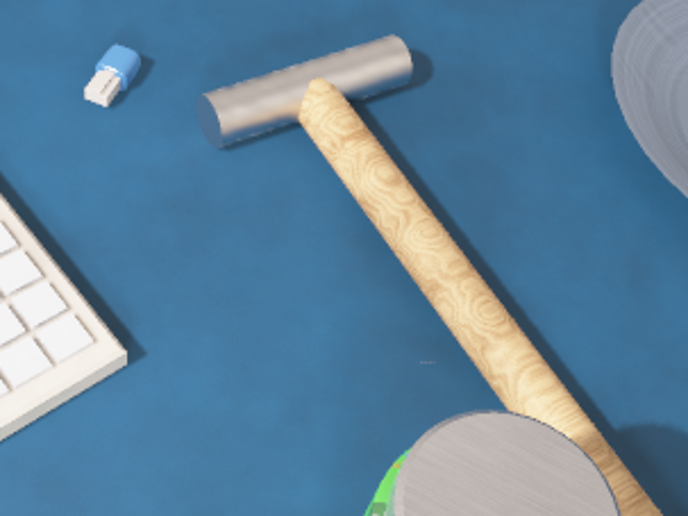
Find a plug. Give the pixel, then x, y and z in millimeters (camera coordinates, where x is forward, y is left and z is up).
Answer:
[112,73], at (503, 113, 89)

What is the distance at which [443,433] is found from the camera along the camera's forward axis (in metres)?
0.28

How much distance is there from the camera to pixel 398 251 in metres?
0.47

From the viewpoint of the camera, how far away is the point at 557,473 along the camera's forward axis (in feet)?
0.93

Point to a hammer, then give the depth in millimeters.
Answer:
[477,319], 444 millimeters

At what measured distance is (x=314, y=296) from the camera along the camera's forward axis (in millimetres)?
464

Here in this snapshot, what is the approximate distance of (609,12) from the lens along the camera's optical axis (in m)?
0.62

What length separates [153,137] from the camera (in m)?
0.50

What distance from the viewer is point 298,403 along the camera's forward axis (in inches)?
17.02
